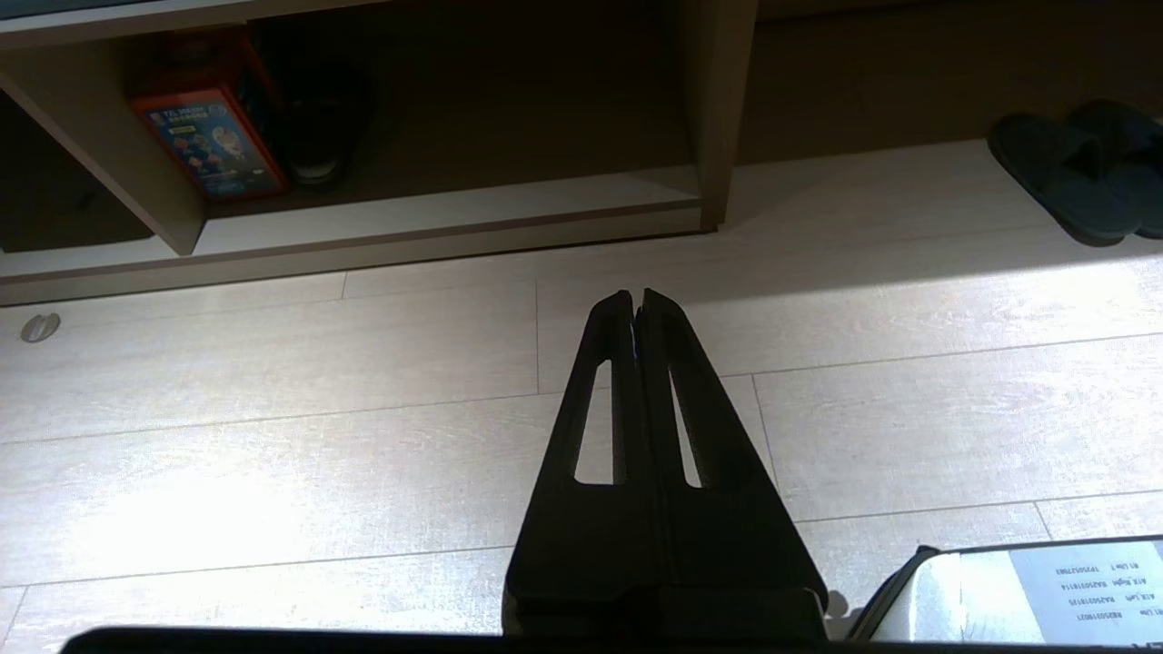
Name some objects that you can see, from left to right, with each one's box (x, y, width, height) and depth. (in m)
1. wooden shelf cabinet: [0, 0, 1163, 304], 0.991 m
2. round metal disc: [21, 312, 39, 31], 0.958 m
3. red box: [131, 49, 160, 153], 0.831 m
4. dark slipper: [988, 114, 153, 132], 0.893 m

